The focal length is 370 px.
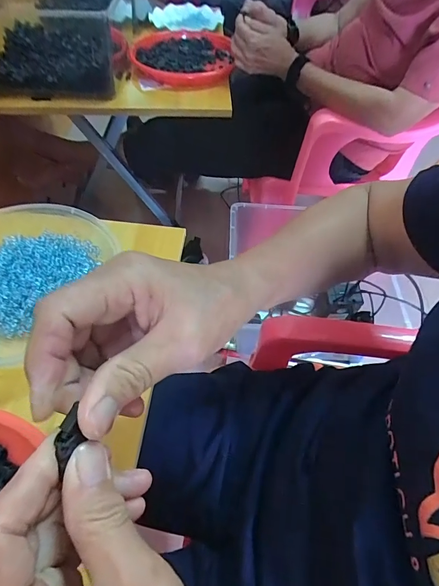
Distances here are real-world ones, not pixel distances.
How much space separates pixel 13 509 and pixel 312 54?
994 mm

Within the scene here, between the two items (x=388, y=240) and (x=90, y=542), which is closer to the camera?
(x=90, y=542)

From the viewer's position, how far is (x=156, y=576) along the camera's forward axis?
0.13m

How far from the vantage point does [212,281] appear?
0.672 feet

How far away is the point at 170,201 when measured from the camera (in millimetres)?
1327

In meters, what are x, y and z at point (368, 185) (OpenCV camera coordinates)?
(0.142, -0.102, 0.349)

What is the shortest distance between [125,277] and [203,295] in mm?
44

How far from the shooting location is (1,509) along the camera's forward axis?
5.10 inches

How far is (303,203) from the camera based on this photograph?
35.41 inches

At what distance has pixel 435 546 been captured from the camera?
0.18 meters

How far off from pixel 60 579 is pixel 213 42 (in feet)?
3.29

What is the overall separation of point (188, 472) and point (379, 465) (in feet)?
0.75

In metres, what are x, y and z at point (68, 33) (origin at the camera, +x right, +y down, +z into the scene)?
(-0.335, -0.577, 0.807)

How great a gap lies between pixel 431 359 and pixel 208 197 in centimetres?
117.1

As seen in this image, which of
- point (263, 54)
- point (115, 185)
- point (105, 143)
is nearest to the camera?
point (263, 54)

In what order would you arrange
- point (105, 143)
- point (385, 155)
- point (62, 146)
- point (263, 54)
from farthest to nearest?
point (62, 146) > point (105, 143) > point (385, 155) > point (263, 54)

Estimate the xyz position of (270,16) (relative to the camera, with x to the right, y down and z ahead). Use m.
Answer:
(0.099, -0.534, 0.701)

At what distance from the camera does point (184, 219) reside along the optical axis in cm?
140.7

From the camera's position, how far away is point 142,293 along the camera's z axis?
0.18 meters

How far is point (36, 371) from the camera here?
15.2 cm

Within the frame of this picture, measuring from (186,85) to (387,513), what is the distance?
787mm

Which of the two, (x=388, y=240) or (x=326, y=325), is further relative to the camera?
(x=326, y=325)

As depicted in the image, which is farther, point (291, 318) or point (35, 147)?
point (35, 147)
